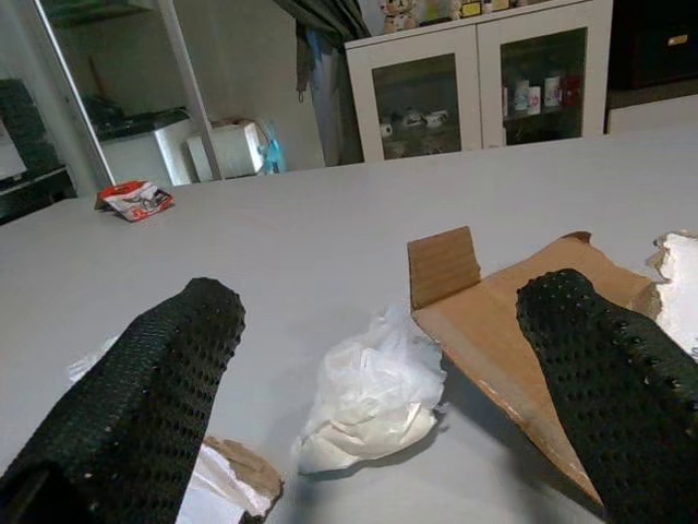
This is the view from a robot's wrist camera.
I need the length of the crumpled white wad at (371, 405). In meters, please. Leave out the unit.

0.068

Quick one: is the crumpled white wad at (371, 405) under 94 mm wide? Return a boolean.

True

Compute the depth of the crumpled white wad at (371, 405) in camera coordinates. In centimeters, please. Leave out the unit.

16.0

